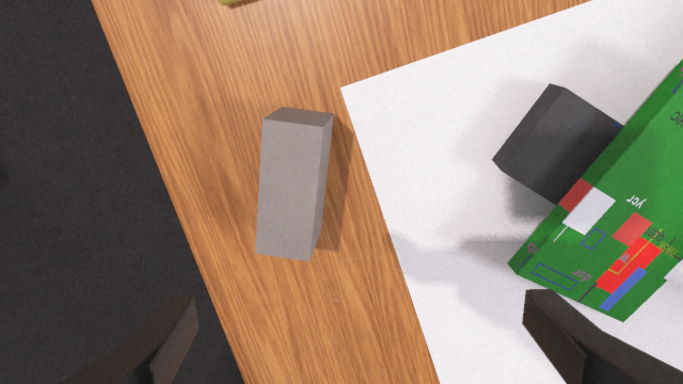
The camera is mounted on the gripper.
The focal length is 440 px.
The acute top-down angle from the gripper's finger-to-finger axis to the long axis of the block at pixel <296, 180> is 83°.
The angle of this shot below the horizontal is 70°.
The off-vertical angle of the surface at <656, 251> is 72°.
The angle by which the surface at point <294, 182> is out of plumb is 90°.
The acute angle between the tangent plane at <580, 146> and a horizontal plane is 0°.
